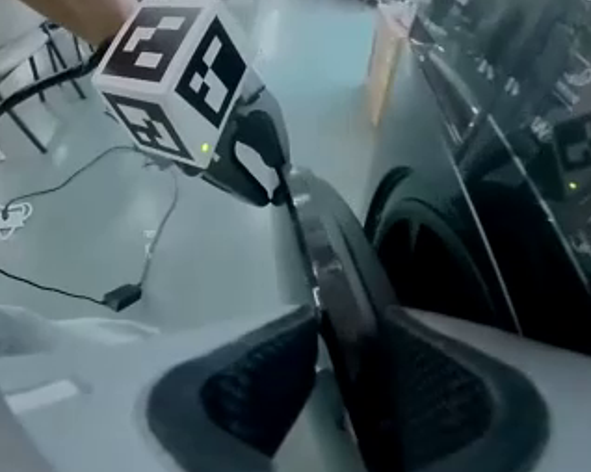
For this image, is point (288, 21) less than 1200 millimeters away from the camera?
no
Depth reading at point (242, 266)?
898 millimeters
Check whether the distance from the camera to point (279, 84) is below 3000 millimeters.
yes
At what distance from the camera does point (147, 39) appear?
131 millimeters
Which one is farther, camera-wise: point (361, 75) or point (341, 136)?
point (361, 75)
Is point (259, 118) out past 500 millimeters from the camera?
no
